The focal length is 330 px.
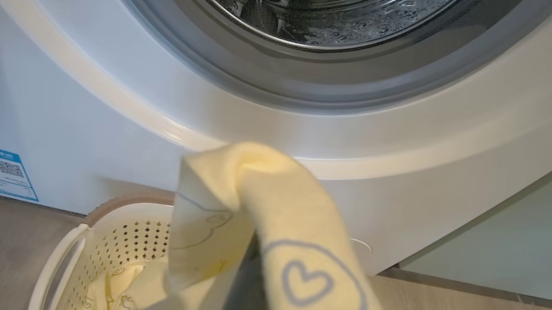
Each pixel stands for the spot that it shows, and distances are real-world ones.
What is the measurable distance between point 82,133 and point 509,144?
403 millimetres

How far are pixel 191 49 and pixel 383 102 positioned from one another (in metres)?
0.167

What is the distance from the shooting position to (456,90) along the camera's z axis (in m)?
0.276

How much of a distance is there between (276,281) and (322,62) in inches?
11.00

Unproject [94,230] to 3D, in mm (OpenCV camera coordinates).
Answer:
(-197, 83, 366)

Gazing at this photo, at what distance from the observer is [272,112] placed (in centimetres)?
31.4

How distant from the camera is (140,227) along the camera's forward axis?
41.1cm

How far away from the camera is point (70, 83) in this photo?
0.280 m

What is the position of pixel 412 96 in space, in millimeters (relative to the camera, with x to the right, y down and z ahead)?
(118, -50, 284)

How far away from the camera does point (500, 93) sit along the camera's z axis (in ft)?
0.887

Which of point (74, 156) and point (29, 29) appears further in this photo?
point (74, 156)

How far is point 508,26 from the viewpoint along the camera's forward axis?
0.230 meters

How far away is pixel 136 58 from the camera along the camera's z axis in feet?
0.915

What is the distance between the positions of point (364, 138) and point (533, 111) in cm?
14.5

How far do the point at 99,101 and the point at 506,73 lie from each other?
0.338m

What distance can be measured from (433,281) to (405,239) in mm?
257

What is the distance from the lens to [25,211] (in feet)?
1.537

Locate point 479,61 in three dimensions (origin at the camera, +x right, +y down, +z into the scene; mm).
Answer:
(157, -73, 250)

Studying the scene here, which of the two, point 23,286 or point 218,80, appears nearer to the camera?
point 218,80

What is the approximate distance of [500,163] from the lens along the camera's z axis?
1.023 feet

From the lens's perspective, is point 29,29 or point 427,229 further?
point 427,229
